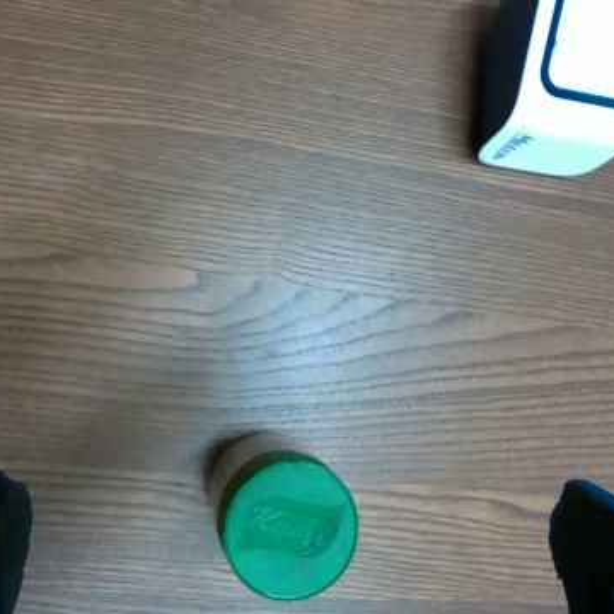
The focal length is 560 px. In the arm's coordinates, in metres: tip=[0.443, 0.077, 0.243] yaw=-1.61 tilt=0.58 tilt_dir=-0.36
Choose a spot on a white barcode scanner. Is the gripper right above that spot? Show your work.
White barcode scanner: at (575, 50)
Where the gripper would land: (197, 401)
Error right in the image ~ 0.212 m
Error up in the image ~ 0.209 m
Image right, in the arm's axes = (cos(yaw), sin(yaw)) = (cos(-1.61), sin(-1.61)) = (-0.039, -0.999)
Image up, in the arm's axes = (-sin(yaw), cos(yaw)) = (0.999, -0.039)
Move = error right * image right + error up * image up = 0.212 * (-0.039, -0.999) + 0.209 * (0.999, -0.039) = (0.201, -0.220) m
Target = tip + move = (0.443, 0.077) + (0.201, -0.220) = (0.644, -0.143) m
Distance to move = sqrt(0.201**2 + (-0.220)**2) = 0.298 m
Lined up (within 0.02 m)? 0.298 >= 0.02, so no
